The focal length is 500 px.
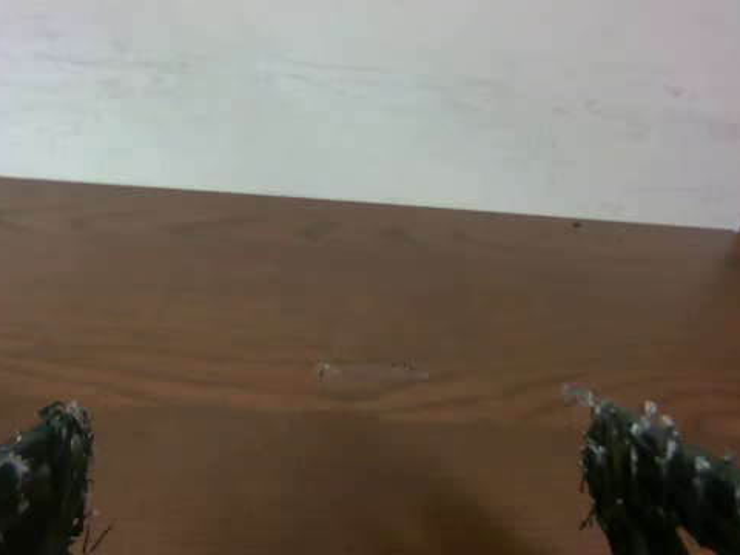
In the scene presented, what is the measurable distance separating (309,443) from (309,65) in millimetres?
407

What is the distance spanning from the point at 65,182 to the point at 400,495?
532mm

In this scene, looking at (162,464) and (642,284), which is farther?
(642,284)

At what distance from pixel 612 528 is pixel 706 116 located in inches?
26.08

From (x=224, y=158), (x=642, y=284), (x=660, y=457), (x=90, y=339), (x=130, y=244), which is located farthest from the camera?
(x=224, y=158)

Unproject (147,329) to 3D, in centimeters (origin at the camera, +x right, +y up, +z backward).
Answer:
(-16.9, -3.9, -36.6)

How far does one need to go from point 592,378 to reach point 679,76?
395 mm

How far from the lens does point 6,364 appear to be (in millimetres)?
315

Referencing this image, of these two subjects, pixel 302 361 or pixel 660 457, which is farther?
pixel 302 361

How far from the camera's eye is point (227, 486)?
0.876 feet

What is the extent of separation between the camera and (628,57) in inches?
22.26

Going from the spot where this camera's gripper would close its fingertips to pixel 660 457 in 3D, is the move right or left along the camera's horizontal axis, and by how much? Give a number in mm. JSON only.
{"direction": "right", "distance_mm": 52}

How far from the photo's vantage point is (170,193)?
22.72 inches

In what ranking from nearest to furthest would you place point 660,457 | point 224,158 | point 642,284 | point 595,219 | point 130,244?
point 660,457 < point 130,244 < point 642,284 < point 224,158 < point 595,219

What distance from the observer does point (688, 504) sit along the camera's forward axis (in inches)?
2.87

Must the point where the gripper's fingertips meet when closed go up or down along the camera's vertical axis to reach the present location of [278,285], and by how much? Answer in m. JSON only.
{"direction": "up", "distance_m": 0.027}

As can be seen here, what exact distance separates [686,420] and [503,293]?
0.170 meters

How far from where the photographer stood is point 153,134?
1.830 ft

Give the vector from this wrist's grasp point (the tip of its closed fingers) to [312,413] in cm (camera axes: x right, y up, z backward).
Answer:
(-2.9, -5.3, -22.6)

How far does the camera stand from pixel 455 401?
349mm

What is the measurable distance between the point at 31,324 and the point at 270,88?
1.125ft

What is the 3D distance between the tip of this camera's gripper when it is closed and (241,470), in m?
0.207

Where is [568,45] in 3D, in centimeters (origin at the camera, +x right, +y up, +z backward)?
(21.1, 24.9, -55.3)

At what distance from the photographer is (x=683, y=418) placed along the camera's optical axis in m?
0.366

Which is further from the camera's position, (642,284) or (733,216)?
(733,216)

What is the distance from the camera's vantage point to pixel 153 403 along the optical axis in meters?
0.308

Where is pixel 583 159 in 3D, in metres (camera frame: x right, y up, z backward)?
(0.254, 0.142, -0.622)
